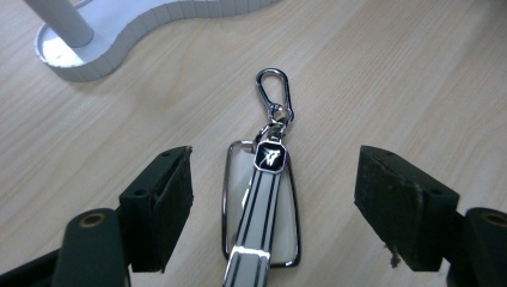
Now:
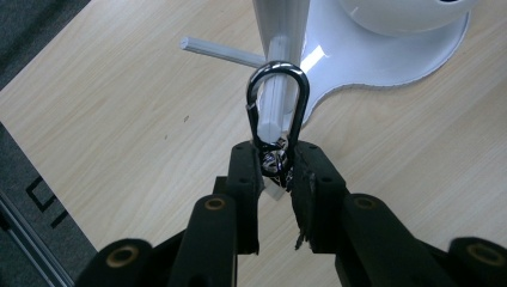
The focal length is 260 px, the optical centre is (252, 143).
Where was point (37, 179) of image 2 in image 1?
out of view
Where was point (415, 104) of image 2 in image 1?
[273, 27]
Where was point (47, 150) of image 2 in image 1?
out of view
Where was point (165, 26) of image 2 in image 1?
out of view
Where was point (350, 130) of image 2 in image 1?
[185, 67]
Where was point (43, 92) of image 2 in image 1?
out of view
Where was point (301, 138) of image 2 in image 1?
[110, 84]
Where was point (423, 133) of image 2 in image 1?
[290, 58]
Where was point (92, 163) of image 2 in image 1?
out of view
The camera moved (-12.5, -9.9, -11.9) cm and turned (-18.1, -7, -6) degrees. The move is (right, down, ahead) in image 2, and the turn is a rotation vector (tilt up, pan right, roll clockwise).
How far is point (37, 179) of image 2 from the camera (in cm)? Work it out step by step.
Same point in image 1: out of view, so can't triangulate
Depth ≈ 102.9 cm
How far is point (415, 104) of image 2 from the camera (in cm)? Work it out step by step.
Same point in image 1: (273, 27)
Lens distortion: small
Without the rotation = (273, 27) rotated by (18.1, 7, 6) degrees = (335, -91)
Parallax in y = -91 − 104 = -195 px
Pixels from centre = -91 − 143 = -234 px
Depth = (focal length × move down − pixels from centre × move ahead) ÷ parallax = (260 × (-9.9) − (-234) × (-11.9)) ÷ (-195) = (-2574 − 2784.6) ÷ (-195) = -5358.6 ÷ (-195) = 27.5 cm
